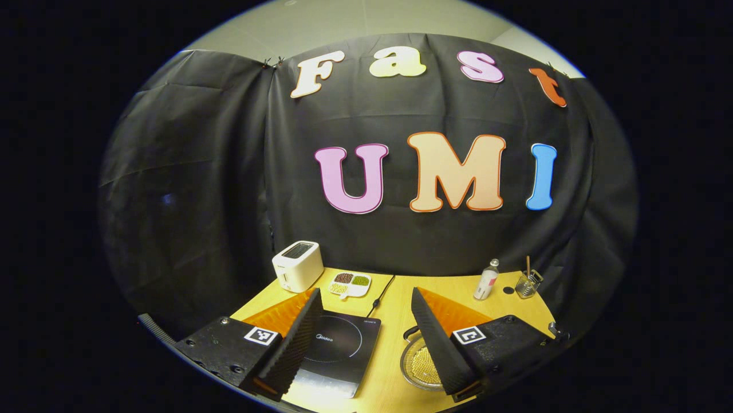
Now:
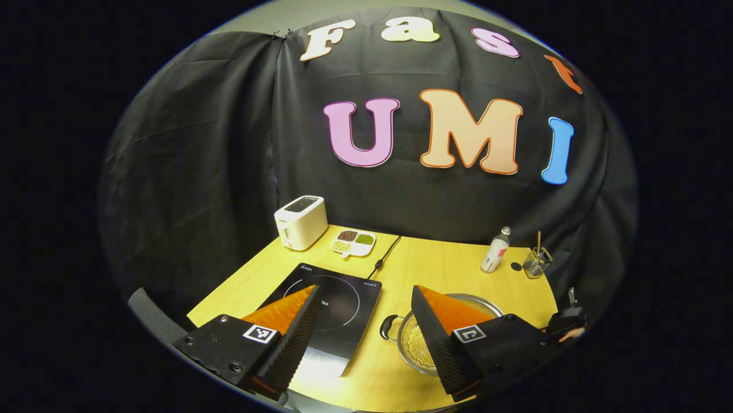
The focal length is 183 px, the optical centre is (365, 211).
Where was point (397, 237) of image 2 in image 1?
[392, 277]
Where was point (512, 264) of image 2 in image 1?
[504, 288]
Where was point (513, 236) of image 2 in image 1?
[503, 263]
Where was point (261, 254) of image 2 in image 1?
[262, 296]
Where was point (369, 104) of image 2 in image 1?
[359, 150]
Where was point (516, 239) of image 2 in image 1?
[506, 265]
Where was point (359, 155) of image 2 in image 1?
[351, 202]
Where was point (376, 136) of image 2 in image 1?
[367, 184]
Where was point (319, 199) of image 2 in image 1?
[315, 245]
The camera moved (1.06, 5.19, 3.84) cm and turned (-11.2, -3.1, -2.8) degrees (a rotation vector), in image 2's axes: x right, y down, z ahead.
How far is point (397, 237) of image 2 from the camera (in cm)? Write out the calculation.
Match in image 1: (392, 277)
Lens distortion: too large to triangulate
Depth ≈ 72.9 cm
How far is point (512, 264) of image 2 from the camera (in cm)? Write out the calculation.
Match in image 1: (504, 288)
Lens distortion: too large to triangulate
Depth ≈ 49.7 cm
